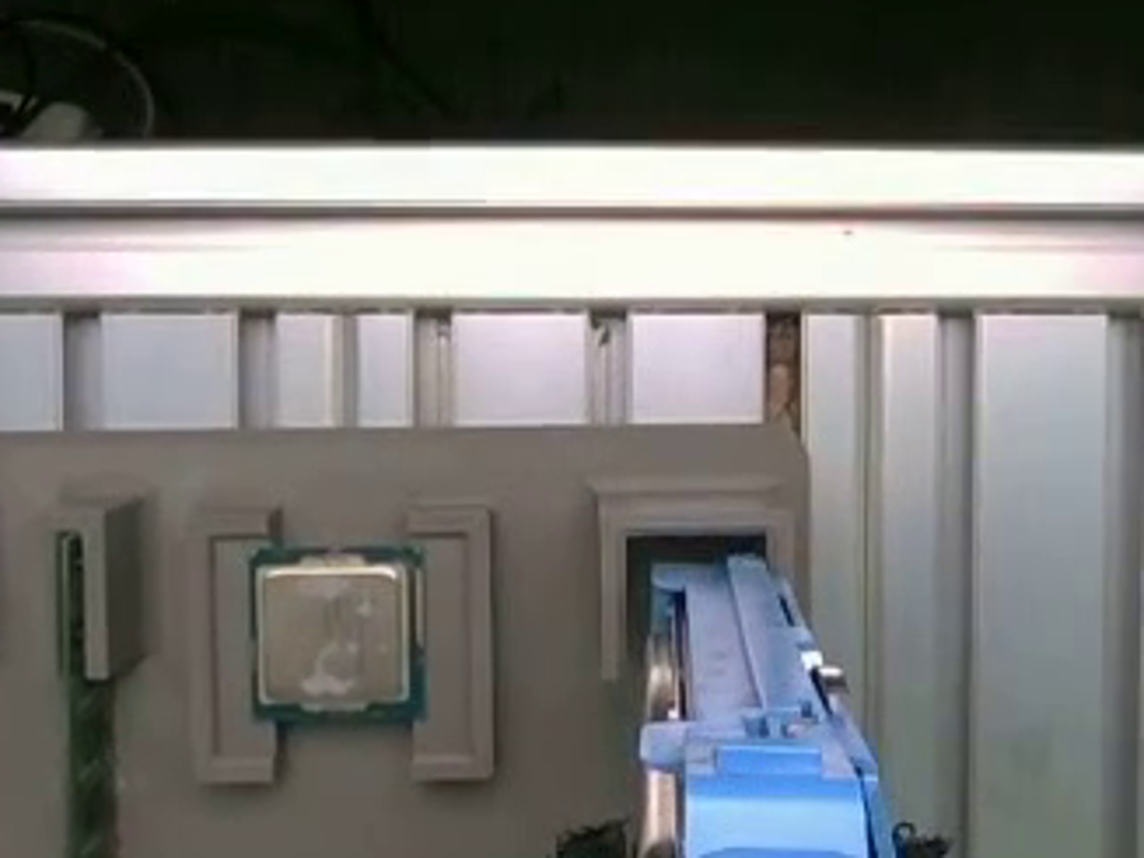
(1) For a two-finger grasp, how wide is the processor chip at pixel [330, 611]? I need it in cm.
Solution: 3.5 cm
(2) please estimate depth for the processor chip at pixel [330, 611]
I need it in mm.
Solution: 294 mm
